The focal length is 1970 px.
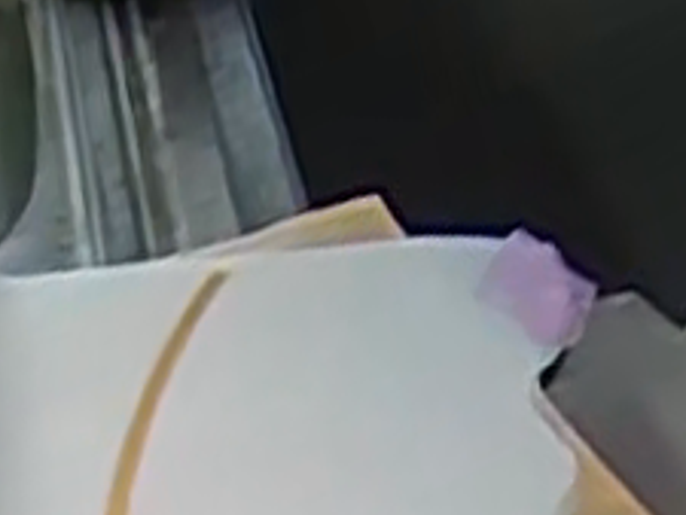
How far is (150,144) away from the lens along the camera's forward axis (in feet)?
2.33

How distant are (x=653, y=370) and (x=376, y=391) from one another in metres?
0.60

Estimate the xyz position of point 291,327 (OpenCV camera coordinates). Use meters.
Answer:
(-0.016, 0.021, 0.597)

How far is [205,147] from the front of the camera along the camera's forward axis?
69.5 centimetres

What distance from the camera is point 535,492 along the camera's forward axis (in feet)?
1.77

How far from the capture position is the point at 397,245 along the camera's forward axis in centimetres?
63.2

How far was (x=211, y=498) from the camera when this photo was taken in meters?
0.54

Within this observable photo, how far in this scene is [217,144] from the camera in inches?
27.39

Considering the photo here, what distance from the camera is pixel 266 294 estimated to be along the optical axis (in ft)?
2.01

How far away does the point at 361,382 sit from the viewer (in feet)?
1.91

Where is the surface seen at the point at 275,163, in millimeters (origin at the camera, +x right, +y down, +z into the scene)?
(-23, -33, 685)

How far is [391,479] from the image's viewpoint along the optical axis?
0.55 meters

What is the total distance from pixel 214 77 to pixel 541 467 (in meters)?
0.25

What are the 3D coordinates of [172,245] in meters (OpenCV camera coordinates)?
(-0.056, -0.004, 0.652)

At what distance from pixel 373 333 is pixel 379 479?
62 mm

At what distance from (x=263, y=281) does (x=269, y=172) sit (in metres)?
0.07
